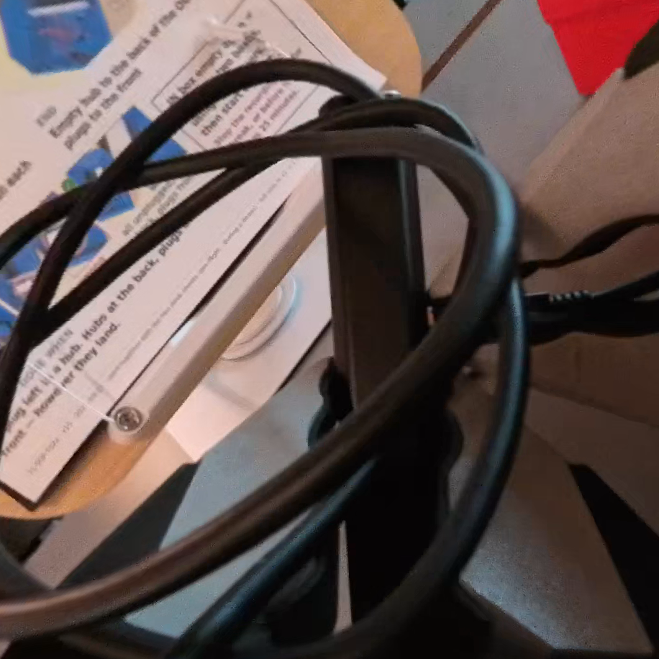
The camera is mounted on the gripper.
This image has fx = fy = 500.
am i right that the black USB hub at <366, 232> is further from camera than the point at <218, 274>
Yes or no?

no

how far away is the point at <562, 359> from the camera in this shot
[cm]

About 10 centimeters.

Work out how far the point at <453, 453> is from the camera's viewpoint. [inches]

It's roughly 4 inches from the lens.

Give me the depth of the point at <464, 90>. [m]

Roughly 0.44 meters.

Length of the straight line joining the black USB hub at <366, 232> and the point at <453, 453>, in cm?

It comes to 6 centimeters.

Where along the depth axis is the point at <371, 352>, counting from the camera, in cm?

Estimated at 12 centimeters.

